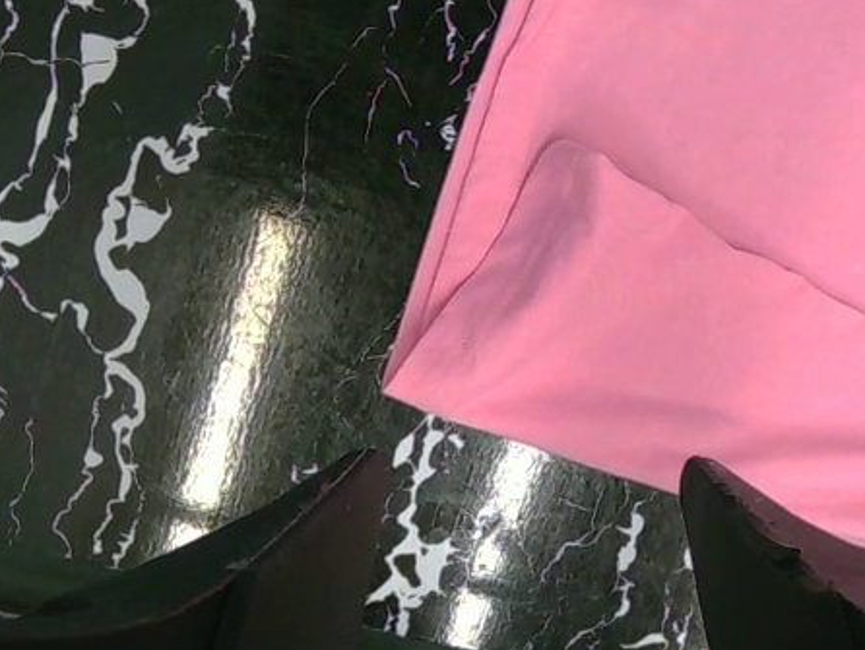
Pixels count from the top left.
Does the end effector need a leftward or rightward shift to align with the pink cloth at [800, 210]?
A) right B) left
A
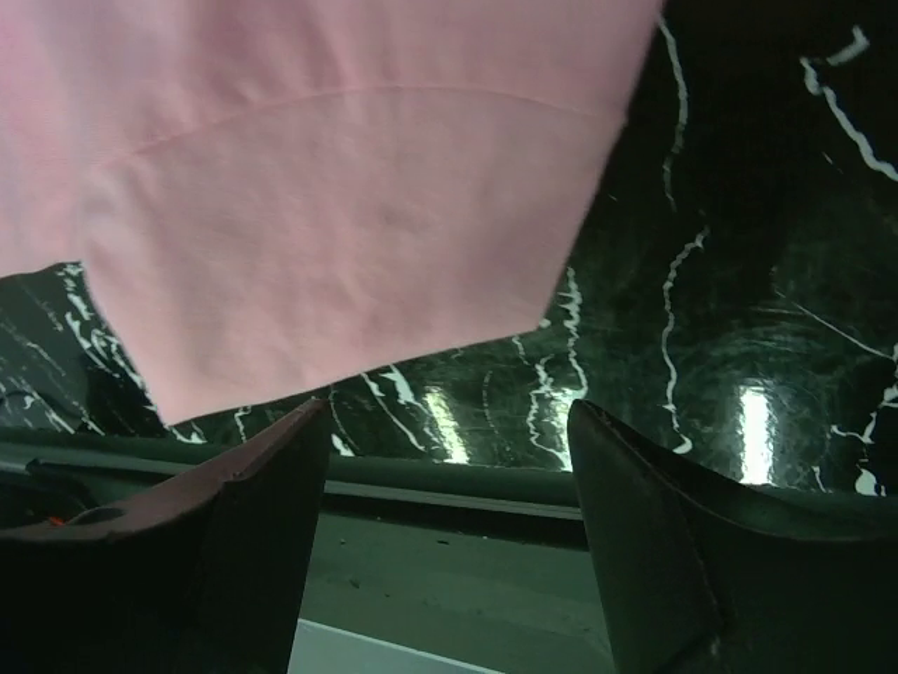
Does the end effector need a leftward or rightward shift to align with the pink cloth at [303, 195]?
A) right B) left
B
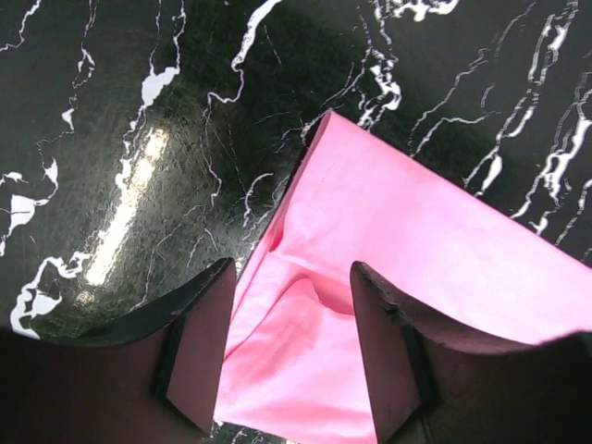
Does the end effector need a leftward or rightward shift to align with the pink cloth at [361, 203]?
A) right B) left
A
